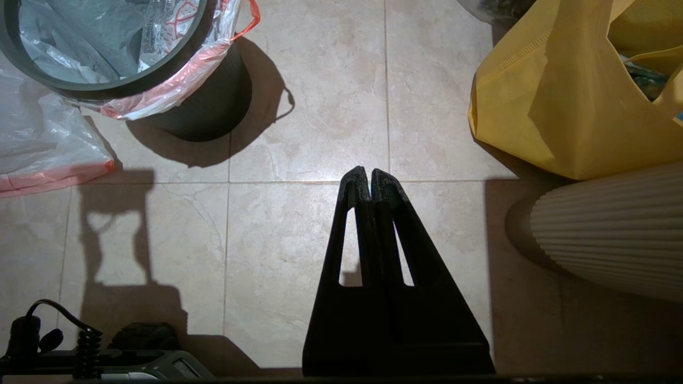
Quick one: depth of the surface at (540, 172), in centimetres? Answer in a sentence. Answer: The surface at (540, 172) has a depth from the camera of 64.8 cm.
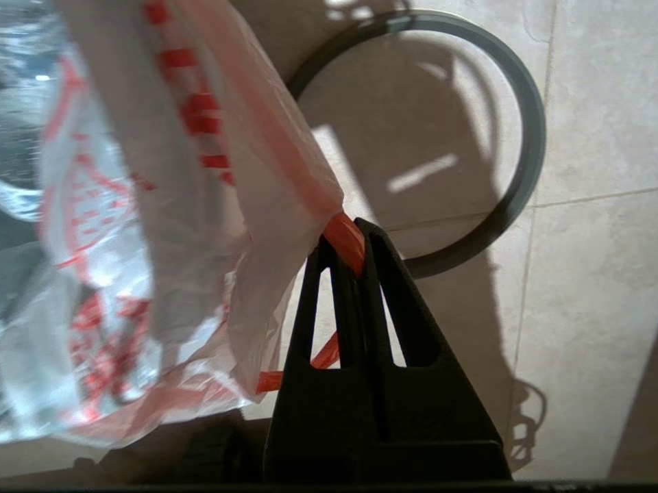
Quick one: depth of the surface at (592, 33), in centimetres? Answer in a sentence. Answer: The surface at (592, 33) has a depth from the camera of 37.1 cm.
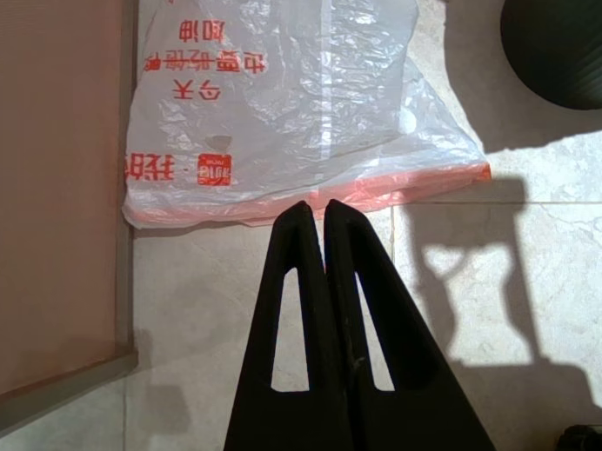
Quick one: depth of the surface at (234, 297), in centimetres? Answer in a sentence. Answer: The surface at (234, 297) has a depth from the camera of 64.9 cm.
